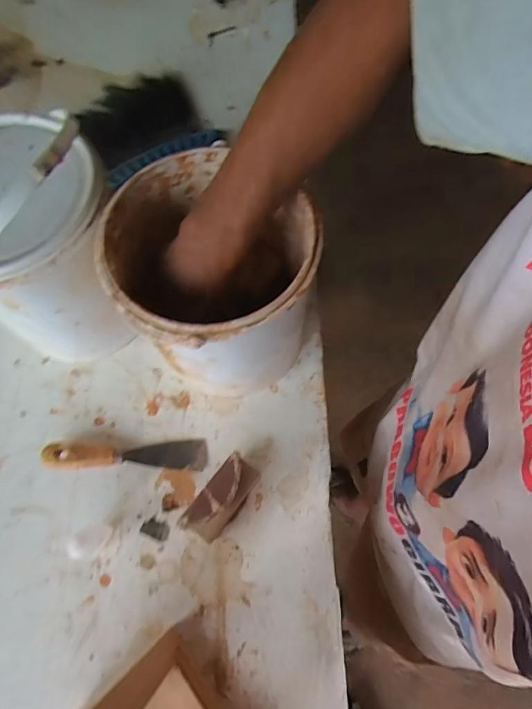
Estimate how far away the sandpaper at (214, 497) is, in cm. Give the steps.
Edge pixels: (249, 464), (194, 533)
Physical span across the view ≈ 9.0 cm
Span in pixels = √((249 - 194)² + (533 - 464)²) = 88 px
Focal length ≈ 420 px
Depth = focal length · physical span / span in pixels = 420 · 9.0 / 88 = 43.0 cm
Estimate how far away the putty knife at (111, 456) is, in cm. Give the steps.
Edge pixels: (40, 455), (207, 455)
Physical span across the view ≈ 18.2 cm
Span in pixels = 207 - 40 = 167 px
Depth = focal length · physical span / span in pixels = 420 · 18.2 / 167 = 45.8 cm
